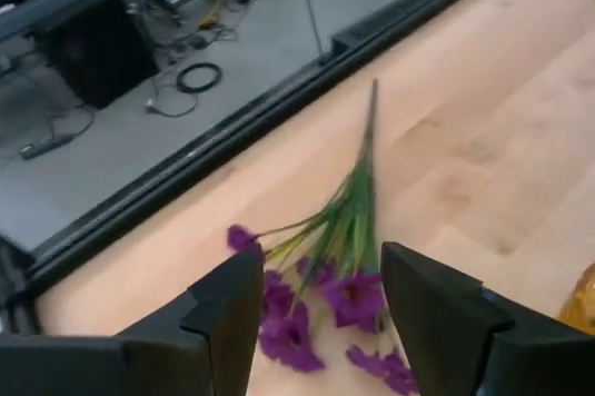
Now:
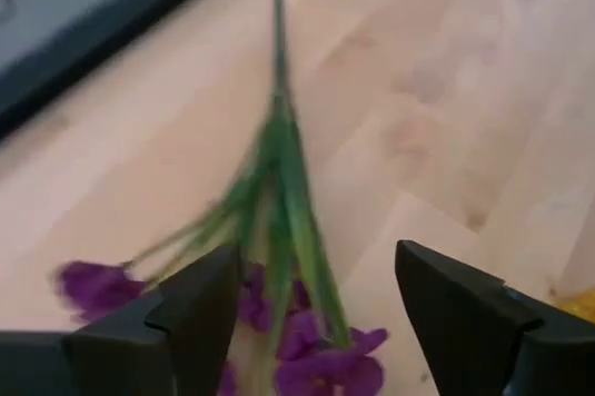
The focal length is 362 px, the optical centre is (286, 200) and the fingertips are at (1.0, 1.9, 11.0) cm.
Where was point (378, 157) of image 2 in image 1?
[432, 200]
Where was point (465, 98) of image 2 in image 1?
[513, 162]
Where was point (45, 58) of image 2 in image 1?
[227, 134]
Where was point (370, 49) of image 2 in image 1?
[438, 128]
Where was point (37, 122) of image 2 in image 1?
[219, 170]
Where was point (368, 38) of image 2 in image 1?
[438, 120]
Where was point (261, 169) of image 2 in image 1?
[344, 200]
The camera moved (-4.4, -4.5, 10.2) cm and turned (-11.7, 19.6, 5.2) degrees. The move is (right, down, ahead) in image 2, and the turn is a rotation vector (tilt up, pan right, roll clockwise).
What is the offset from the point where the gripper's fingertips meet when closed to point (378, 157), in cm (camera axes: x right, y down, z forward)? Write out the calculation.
Match in image 1: (432, 200)
Lens distortion: small
Corrected for the turn = (432, 200) rotated by (11.7, -19.6, -5.2) degrees = (299, 120)
Parallax in x = 299 − 378 = -79 px
Pixels from centre = 299 − 286 = 13 px
Depth = (focal length × move right − pixels from centre × move ahead) / parallax = (362 × (-4.4) − 13 × 10.2) / (-79) = (-1592.8 − 132.6) / (-79) = -1725.4 / (-79) = 21.8 cm
Right of the camera = (x − centre x) × depth / focal length = (378 − 286) × 21.8 / 362 = 5.5 cm
Down from the camera = (y − centre y) × depth / focal length = (157 − 200) × 21.8 / 362 = -2.6 cm
Offset = (right, down, depth) − fingertips = (5.5, -2.6, 21.8) − (1.0, 1.9, 11.0) = (4.5, -4.5, 10.8) cm
Would closing now pinch that exact spot? no
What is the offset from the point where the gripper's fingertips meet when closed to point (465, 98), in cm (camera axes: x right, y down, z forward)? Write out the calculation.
Match in image 1: (513, 162)
Lens distortion: small
Corrected for the turn = (513, 162) rotated by (11.7, -19.6, -5.2) degrees = (365, 81)
Parallax in x = 365 − 465 = -100 px
Pixels from centre = 365 − 286 = 79 px
Depth = (focal length × move right − pixels from centre × move ahead) / parallax = (362 × (-4.4) − 79 × 10.2) / (-100) = (-1592.8 − 805.8) / (-100) = -2398.6 / (-100) = 24.0 cm
Right of the camera = (x − centre x) × depth / focal length = (465 − 286) × 24.0 / 362 = 11.9 cm
Down from the camera = (y − centre y) × depth / focal length = (98 − 200) × 24.0 / 362 = -6.8 cm
Offset = (right, down, depth) − fingertips = (11.9, -6.8, 24.0) − (1.0, 1.9, 11.0) = (10.9, -8.7, 13.0) cm
Would closing now pinch that exact spot? no
